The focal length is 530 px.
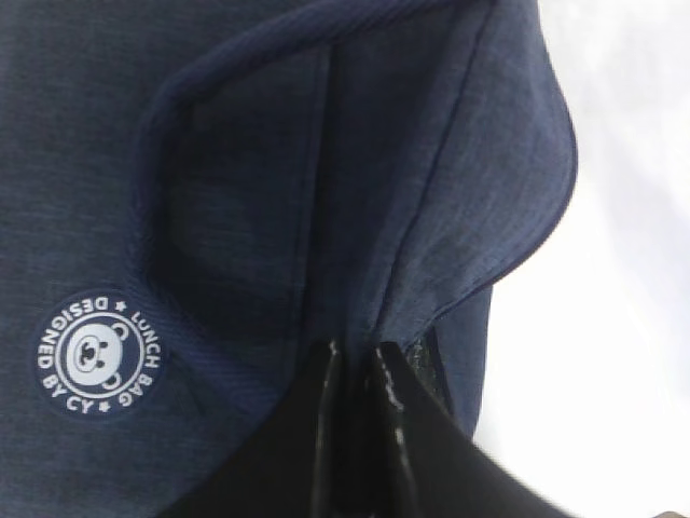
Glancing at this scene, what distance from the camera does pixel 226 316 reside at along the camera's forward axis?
0.139 m

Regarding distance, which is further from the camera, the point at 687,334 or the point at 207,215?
the point at 687,334

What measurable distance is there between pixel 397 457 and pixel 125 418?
0.087 meters

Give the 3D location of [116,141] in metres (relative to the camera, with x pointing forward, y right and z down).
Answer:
(0.138, -0.059, -0.026)

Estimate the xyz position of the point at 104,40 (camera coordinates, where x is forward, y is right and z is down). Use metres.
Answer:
(0.139, -0.063, -0.052)

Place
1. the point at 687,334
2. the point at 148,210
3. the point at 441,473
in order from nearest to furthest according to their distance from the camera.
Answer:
1. the point at 441,473
2. the point at 148,210
3. the point at 687,334

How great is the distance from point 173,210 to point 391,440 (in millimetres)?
88

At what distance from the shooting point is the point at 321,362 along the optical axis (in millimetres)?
104

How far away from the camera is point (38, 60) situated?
136 millimetres

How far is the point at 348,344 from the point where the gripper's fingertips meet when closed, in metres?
0.012

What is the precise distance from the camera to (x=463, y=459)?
0.241 feet

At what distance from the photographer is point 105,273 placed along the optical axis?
13.5 centimetres

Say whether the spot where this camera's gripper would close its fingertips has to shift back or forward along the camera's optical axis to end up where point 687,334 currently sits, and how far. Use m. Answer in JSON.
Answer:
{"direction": "forward", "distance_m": 0.308}

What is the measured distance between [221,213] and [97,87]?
45 millimetres

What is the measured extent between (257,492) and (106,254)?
0.090m

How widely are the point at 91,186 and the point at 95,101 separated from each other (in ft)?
0.072

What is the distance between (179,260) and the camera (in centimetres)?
13.9

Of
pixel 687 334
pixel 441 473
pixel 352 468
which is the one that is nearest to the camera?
pixel 441 473

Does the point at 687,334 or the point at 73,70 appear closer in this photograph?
the point at 73,70

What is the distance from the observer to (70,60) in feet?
0.451

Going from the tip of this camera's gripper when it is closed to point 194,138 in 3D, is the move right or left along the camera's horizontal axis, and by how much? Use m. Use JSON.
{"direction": "left", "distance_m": 0.042}

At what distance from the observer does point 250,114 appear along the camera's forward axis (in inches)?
5.65

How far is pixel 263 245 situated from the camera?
14.1 cm

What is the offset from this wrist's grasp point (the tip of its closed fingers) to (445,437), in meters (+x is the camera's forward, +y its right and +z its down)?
(-0.041, 0.013, -0.003)

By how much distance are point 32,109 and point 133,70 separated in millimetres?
26

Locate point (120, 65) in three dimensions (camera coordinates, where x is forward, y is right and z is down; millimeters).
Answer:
(139, -58, -46)

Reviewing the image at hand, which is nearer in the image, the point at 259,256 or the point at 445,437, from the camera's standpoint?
the point at 445,437
